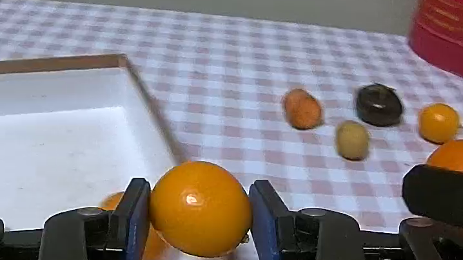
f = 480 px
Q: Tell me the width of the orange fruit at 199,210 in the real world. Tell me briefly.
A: For the orange fruit at 199,210, the width is 3.1cm.
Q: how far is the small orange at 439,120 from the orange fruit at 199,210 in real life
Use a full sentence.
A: A string stretched from the orange fruit at 199,210 to the small orange at 439,120 would measure 29.2cm.
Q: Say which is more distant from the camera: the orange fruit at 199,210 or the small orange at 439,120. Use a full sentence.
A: Depth comparison of the orange fruit at 199,210 and the small orange at 439,120: the farther is the small orange.
